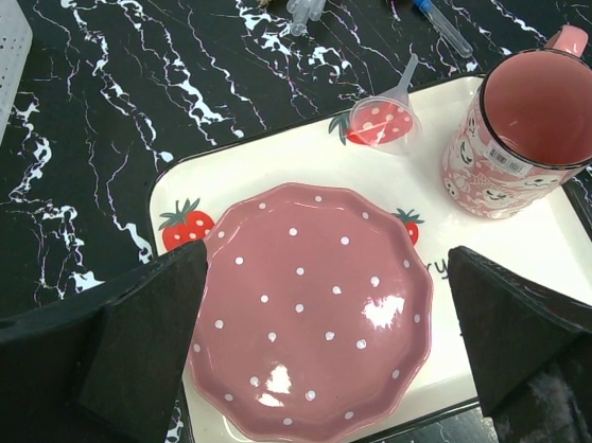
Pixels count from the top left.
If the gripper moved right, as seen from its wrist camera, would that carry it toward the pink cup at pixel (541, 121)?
yes

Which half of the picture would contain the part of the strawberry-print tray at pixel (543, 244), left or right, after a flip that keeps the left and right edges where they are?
right

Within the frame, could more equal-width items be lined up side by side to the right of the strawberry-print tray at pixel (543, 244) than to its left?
no

